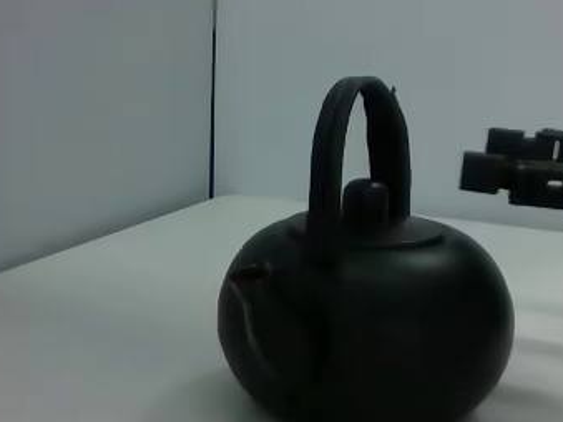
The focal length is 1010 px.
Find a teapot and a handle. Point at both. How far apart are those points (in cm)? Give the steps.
Teapot: pixel (367, 314), depth ≈ 40.6 cm
Handle: pixel (386, 123), depth ≈ 47.1 cm
Offset across the image ≈ 8.6 cm
Depth offset = 47.1 − 40.6 = 6.5 cm
Distance = √(offset across the image² + depth offset²) = √(8.6² + 6.5²) = 10.8 cm
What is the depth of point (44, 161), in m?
0.726
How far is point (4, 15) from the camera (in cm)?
66.9
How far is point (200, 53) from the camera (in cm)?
90.1
